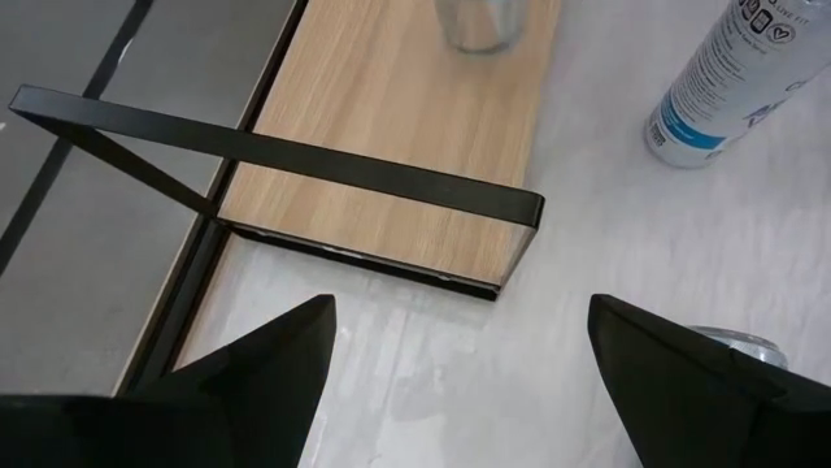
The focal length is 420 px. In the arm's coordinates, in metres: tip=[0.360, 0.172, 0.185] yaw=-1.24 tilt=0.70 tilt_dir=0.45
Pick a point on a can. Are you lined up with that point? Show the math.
Can: at (762, 52)
Going straight down, the gripper lands at: (463, 360)
Offset right in the picture: about 0.152 m
Offset up in the picture: about 0.134 m
Picture right, in the arm's axes = (cos(yaw), sin(yaw)) = (cos(-1.24), sin(-1.24)) = (0.325, -0.946)
Picture up, in the arm's axes = (-sin(yaw), cos(yaw)) = (0.946, 0.325)
Move = offset right * picture right + offset up * picture up = 0.152 * (0.325, -0.946) + 0.134 * (0.946, 0.325) = (0.176, -0.100) m
New position = tip + move = (0.360, 0.172) + (0.176, -0.100) = (0.536, 0.072) m
Distance to move = sqrt(0.176^2 + (-0.100)^2) = 0.202 m
Lined up (within 0.02 m)? 0.202 >= 0.02, so no
